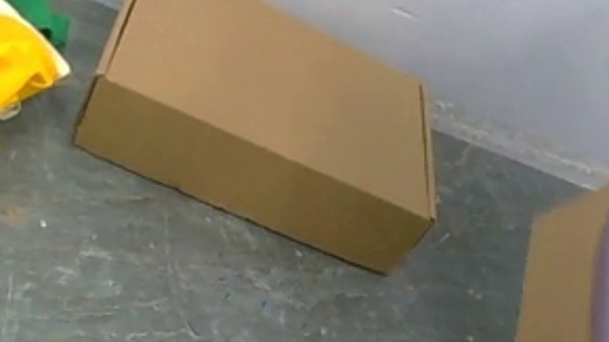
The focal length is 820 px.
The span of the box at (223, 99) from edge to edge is 10.3 inches.
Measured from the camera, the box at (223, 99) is 22.6 inches away.
